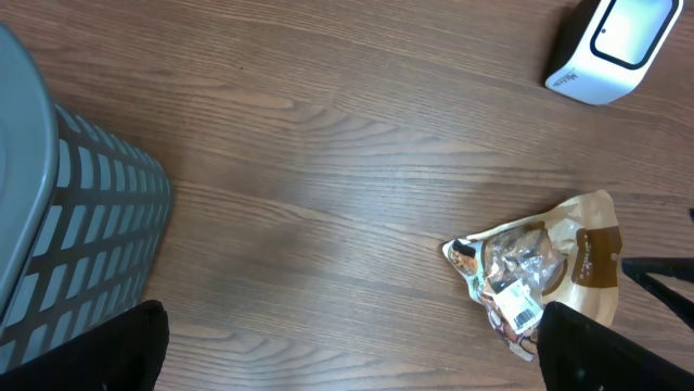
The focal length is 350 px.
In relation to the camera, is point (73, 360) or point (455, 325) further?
point (455, 325)

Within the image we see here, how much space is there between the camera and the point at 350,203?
43.0cm

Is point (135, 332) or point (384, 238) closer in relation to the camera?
point (135, 332)

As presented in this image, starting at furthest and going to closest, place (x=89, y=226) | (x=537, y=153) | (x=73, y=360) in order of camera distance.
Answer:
1. (x=537, y=153)
2. (x=89, y=226)
3. (x=73, y=360)

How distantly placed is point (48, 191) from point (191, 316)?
0.991ft

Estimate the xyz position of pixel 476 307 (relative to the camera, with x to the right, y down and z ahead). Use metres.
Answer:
(0.161, 0.140, 0.444)

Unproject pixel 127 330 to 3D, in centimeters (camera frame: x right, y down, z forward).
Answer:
(-5.0, 3.0, 7.9)

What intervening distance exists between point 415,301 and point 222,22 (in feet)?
1.352

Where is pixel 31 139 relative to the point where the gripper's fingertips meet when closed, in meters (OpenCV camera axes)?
(-0.133, -0.058, 0.051)

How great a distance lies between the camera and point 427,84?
44.3cm

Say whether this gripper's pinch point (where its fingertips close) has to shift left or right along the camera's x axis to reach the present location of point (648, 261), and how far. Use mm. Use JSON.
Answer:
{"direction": "right", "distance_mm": 238}

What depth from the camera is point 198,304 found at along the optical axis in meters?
0.411

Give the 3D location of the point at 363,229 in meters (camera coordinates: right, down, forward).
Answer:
(0.018, 0.040, 0.431)

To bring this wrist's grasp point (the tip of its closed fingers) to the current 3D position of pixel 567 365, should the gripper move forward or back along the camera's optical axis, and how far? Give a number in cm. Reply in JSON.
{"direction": "back", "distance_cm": 1.8}

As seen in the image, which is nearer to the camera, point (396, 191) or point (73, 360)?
point (73, 360)

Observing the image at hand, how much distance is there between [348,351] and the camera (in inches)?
16.81

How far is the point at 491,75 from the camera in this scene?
0.451 m

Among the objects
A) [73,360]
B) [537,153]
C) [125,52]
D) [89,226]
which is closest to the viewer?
[73,360]

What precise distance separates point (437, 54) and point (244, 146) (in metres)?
0.266

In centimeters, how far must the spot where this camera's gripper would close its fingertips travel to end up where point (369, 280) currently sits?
34.4

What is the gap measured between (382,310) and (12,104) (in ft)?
1.254

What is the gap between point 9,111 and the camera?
146 millimetres

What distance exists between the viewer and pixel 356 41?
0.435 meters

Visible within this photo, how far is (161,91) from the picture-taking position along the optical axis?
1.348ft

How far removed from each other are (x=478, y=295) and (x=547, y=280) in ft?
0.264

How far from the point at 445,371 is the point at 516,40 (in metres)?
0.434

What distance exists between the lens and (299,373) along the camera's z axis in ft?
1.381
